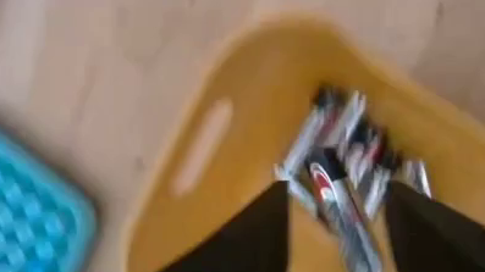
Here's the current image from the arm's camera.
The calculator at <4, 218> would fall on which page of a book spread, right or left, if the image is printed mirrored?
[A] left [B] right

[B]

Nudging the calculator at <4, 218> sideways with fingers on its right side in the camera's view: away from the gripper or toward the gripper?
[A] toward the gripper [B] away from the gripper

[B]

